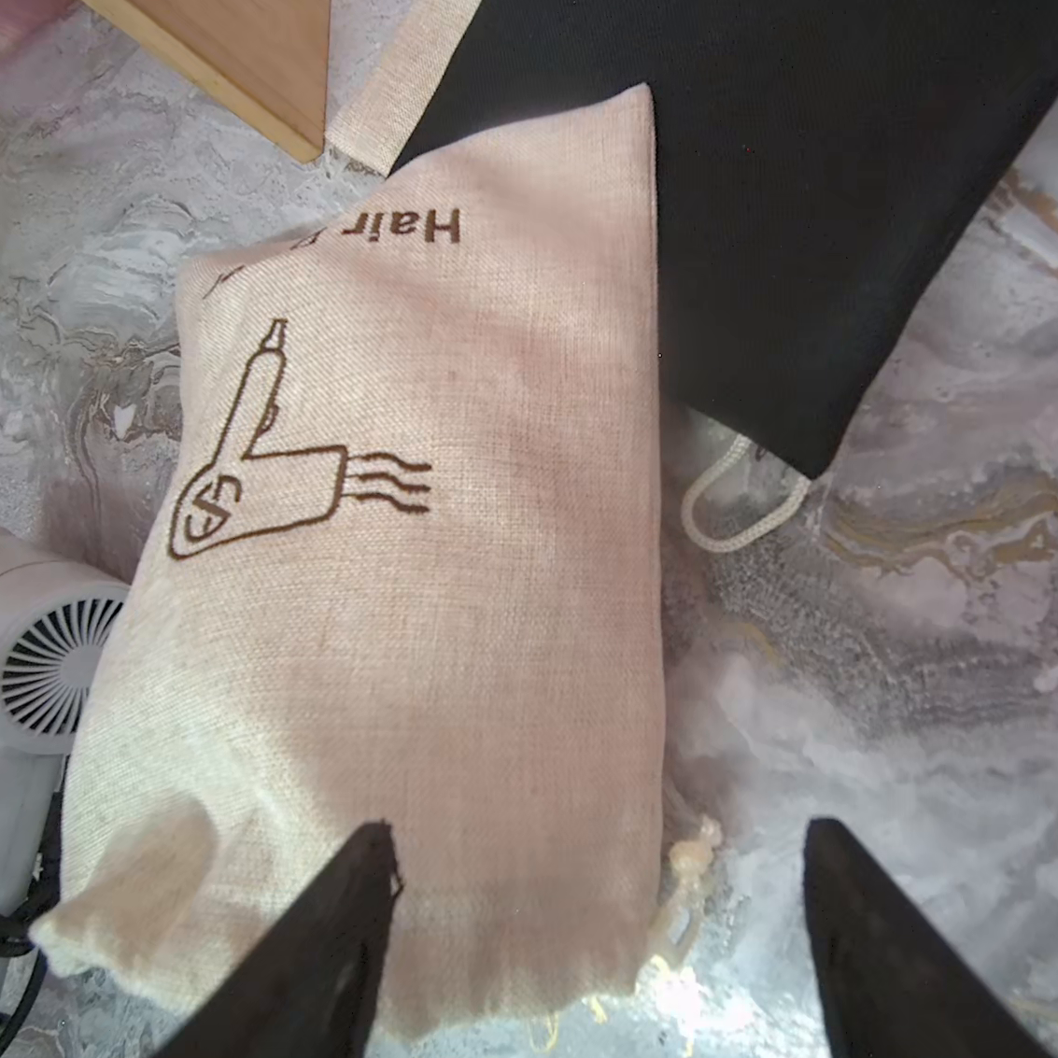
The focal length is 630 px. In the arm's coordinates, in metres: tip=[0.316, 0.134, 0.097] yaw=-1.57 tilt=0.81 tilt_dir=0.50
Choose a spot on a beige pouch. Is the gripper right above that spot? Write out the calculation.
Beige pouch: pixel (386, 644)
Going straight down, the gripper lands at: (736, 770)
Error right in the picture ≈ -0.053 m
Error up in the picture ≈ 0.030 m
Picture right, in the arm's axes = (cos(yaw), sin(yaw)) = (cos(-1.57), sin(-1.57)) = (0.001, -1.000)
Picture up, in the arm's axes = (-sin(yaw), cos(yaw)) = (1.000, 0.001)
Move = error right × picture right + error up × picture up = -0.053 × (0.001, -1.000) + 0.030 × (1.000, 0.001) = (0.030, 0.053) m
New position = tip + move = (0.316, 0.134) + (0.030, 0.053) = (0.346, 0.187) m
Length of the move = √(0.030² + 0.053²) = 0.061 m
Lined up (within 0.02 m)? 0.061 ≥ 0.02, so no
